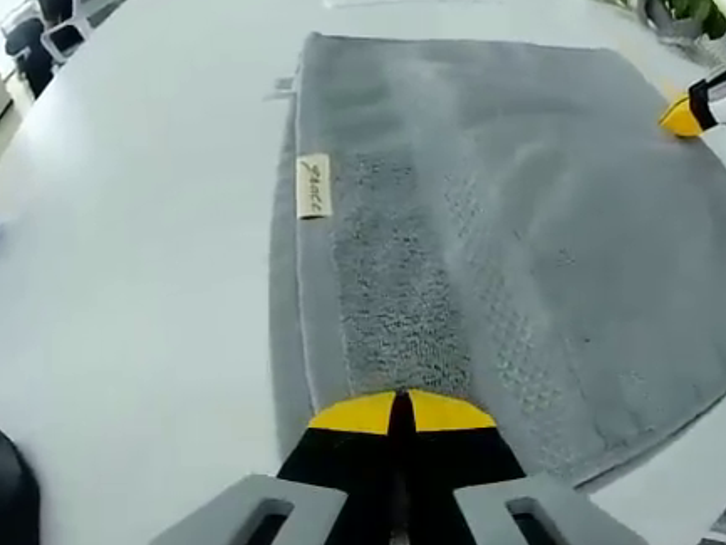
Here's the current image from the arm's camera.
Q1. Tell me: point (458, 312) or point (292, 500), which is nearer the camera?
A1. point (292, 500)

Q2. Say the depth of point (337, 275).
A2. 0.146 m

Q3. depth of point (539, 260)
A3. 0.144 m

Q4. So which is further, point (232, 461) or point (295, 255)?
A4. point (295, 255)

